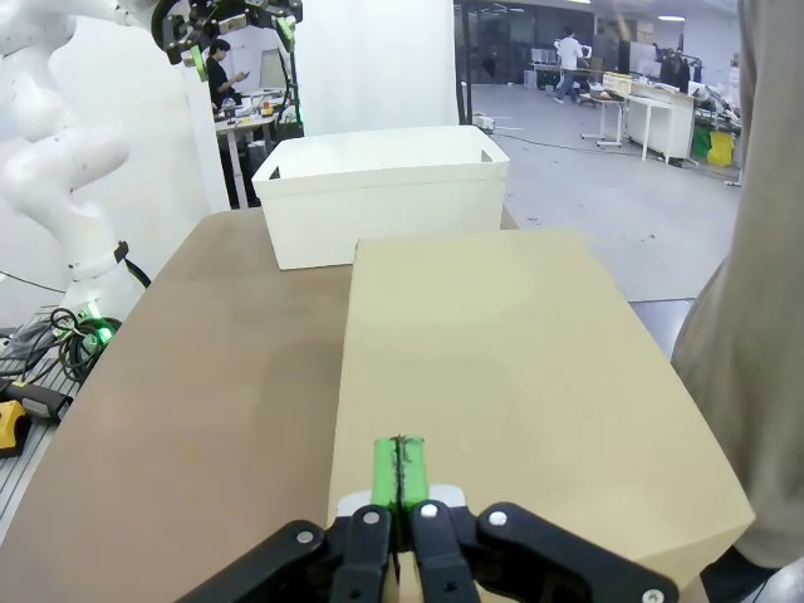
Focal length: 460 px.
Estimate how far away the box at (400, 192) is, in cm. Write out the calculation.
Actual span ≈ 33.2 cm
Edges: (263, 207), (505, 181)
Apparent span = √((505 - 263)² + (207 - 181)²) = 243 px
Depth = focal length × actual span / apparent span = 460 × 33.2 / 243 = 62.8 cm
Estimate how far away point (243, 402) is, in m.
0.43
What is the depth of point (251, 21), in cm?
41.0
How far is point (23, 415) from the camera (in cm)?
56.1
